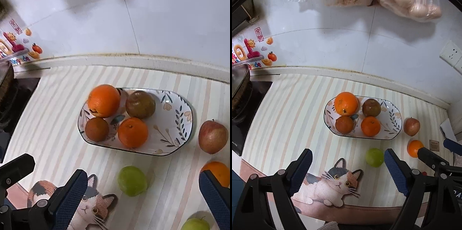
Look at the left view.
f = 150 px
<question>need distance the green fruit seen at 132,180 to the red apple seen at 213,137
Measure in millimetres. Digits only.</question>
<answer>167</answer>
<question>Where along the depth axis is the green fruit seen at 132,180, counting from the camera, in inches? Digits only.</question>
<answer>10.2</answer>
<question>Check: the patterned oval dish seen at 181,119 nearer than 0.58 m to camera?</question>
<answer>yep</answer>
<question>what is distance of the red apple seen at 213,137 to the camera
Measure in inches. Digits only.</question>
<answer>9.1</answer>
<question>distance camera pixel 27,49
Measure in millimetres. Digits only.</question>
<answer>577</answer>
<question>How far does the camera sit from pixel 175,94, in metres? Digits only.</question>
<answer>0.332</answer>
